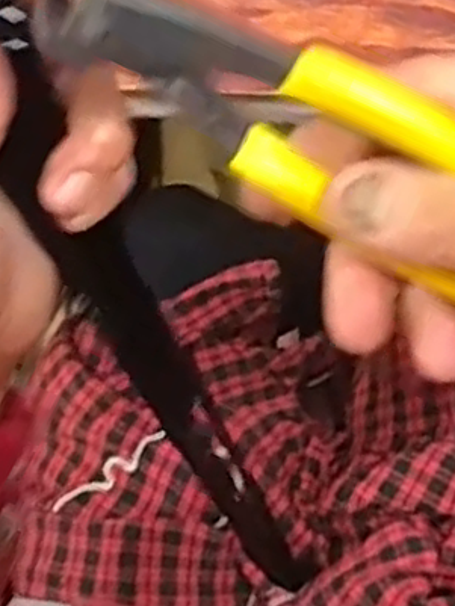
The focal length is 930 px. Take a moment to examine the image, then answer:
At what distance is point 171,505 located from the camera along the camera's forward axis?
565 millimetres

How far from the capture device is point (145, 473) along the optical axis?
571 millimetres

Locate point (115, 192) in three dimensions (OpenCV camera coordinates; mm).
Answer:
(-35, -35, 293)

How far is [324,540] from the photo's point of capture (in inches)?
22.23

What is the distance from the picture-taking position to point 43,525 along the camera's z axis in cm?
60.0

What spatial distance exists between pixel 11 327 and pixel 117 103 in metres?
0.082

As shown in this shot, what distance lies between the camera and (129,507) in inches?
22.45

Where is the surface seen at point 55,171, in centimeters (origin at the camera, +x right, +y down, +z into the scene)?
(-5.0, -3.9, 27.2)

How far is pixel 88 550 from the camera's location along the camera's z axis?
570 mm

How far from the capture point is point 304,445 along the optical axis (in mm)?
596

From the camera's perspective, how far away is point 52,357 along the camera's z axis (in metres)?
0.631

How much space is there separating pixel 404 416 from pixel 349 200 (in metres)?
0.416

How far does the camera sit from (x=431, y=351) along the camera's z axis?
23.9 cm

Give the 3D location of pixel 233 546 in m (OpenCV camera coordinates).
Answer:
(0.005, 0.140, 0.564)
